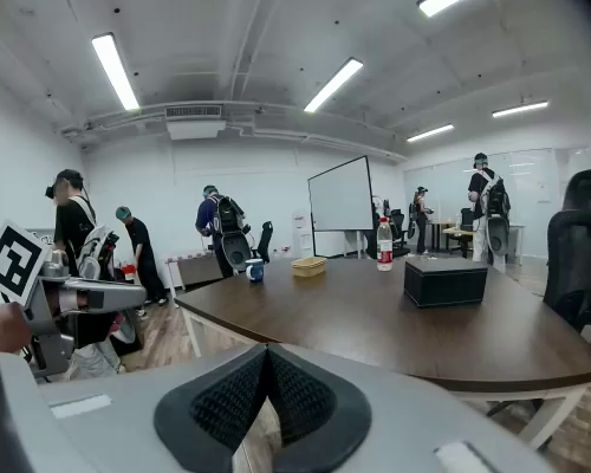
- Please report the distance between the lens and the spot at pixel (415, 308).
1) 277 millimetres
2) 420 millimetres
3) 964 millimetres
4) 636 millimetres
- 2
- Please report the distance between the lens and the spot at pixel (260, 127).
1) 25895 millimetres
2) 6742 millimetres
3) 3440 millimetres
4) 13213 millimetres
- 3
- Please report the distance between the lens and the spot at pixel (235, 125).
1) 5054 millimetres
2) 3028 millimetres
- 2
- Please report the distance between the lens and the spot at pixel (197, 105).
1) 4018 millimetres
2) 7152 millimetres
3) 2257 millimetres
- 3
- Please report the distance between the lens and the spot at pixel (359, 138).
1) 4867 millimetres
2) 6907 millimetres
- 1
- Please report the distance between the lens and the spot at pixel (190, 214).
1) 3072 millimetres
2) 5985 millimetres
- 1
